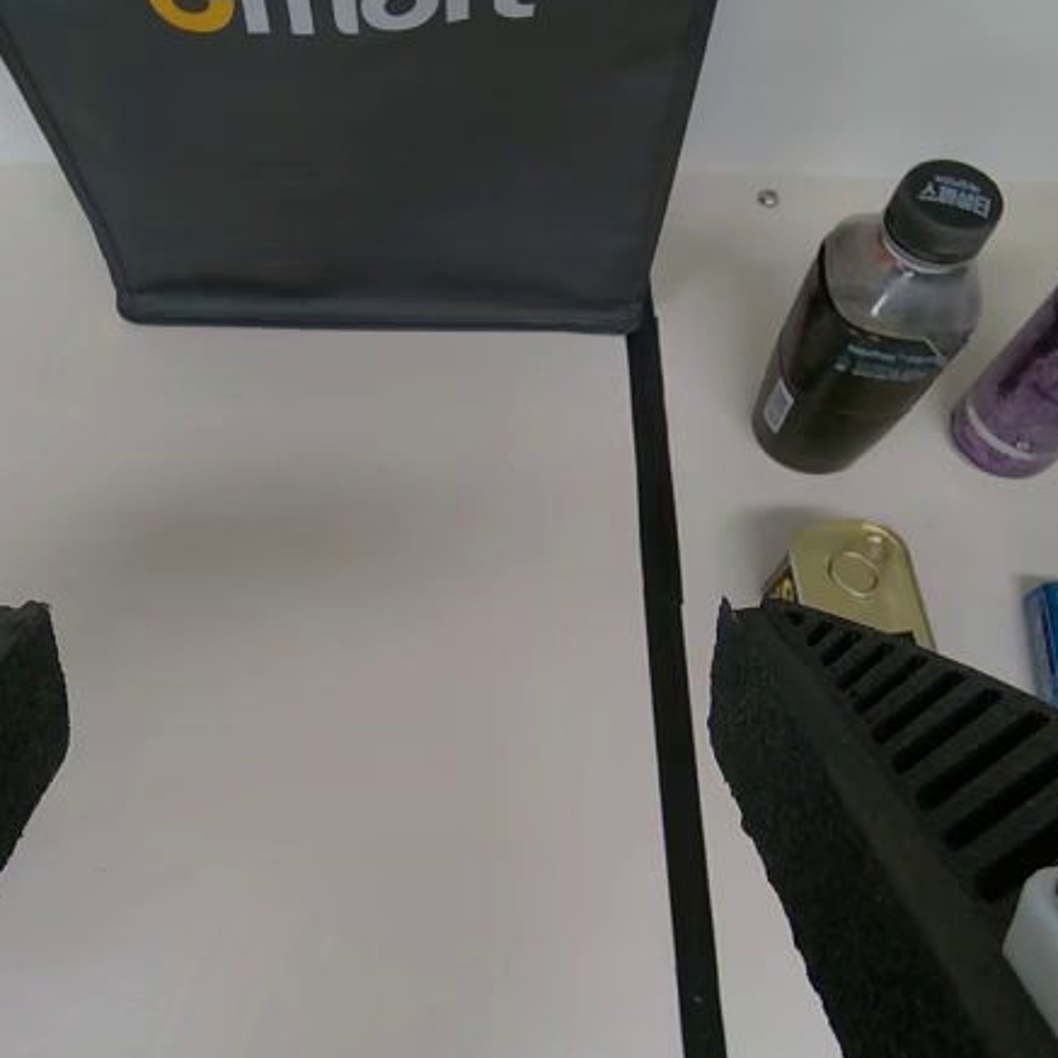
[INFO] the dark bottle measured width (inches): 2.8
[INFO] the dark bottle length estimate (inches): 6.3
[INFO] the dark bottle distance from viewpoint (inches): 15.6
